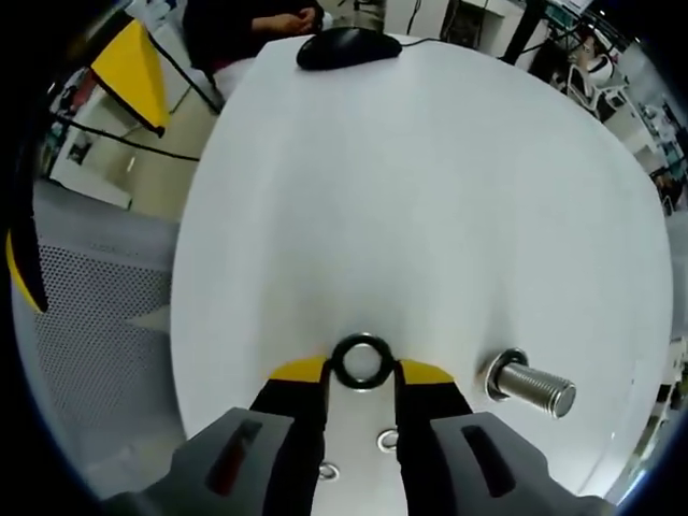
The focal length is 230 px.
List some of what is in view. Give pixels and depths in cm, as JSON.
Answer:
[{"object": "bolt", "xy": [529, 384], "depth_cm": 7.4}, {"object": "dark washer", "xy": [360, 341], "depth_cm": 12.1}]

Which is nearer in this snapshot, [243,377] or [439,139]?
[243,377]

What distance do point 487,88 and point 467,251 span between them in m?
0.194

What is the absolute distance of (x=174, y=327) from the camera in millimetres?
127

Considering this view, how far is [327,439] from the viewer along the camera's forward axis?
0.369 ft

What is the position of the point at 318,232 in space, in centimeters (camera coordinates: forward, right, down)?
(13.4, -2.0, -1.8)

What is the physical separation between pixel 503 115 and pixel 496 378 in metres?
0.225

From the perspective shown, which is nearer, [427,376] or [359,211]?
[427,376]

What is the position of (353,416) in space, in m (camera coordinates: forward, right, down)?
(0.115, 0.001, 0.092)

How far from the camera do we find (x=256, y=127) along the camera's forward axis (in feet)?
0.496

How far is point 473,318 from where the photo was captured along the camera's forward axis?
0.123m

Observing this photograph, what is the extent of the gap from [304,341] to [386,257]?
2.66 inches

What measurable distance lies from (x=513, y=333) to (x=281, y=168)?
194 mm

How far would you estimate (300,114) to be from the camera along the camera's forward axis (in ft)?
0.496

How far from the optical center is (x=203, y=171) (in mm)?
147

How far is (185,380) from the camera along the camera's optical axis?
12.0 cm

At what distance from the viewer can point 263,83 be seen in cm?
16.3

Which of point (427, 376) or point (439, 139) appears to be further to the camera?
point (439, 139)
